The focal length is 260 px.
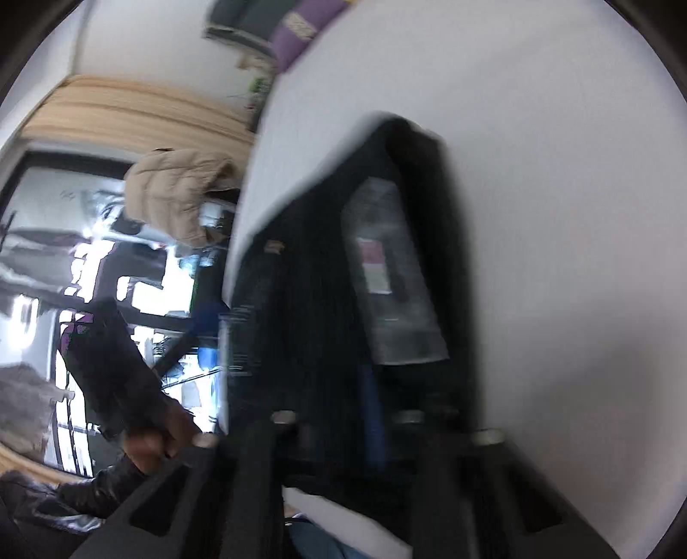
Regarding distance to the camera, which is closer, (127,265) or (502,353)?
(502,353)

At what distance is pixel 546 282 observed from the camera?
88 millimetres

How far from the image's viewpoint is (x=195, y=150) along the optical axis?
1.122 metres

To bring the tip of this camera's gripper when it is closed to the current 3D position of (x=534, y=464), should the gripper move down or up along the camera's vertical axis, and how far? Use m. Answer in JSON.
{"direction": "down", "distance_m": 0.035}

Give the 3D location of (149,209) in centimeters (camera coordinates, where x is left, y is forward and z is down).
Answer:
(98.6, 103.4, -44.3)

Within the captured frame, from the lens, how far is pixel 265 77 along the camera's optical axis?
1335mm

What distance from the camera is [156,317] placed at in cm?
116.5

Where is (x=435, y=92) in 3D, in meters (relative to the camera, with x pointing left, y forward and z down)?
(-0.075, 0.155, -0.164)

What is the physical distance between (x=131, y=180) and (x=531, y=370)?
160.5 centimetres

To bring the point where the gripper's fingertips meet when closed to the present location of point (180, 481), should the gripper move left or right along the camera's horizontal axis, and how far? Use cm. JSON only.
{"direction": "left", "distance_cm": 5.1}

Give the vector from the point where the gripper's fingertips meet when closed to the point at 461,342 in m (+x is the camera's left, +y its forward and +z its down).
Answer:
(-0.053, -0.018, -0.015)

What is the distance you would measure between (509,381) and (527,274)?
0.048 metres

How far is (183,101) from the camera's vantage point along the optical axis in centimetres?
128.8

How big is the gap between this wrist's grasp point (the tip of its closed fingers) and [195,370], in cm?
291.0

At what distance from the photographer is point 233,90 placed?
1.457m

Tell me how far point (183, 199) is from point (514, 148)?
1395 mm

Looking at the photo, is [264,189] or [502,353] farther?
[264,189]

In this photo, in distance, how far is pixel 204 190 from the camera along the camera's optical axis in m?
1.173

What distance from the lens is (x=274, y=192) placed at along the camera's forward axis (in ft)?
1.301

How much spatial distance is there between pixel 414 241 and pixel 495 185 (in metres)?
0.057

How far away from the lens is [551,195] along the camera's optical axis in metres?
0.087

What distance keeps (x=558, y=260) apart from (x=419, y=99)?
17.4 centimetres

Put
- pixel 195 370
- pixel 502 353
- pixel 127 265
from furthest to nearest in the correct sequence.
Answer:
pixel 195 370 > pixel 127 265 > pixel 502 353

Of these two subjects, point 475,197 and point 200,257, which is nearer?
point 475,197

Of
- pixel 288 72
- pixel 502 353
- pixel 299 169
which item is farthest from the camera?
pixel 288 72

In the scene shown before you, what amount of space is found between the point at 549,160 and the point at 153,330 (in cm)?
157.5

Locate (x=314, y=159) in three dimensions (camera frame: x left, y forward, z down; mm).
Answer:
(34, 298, -171)
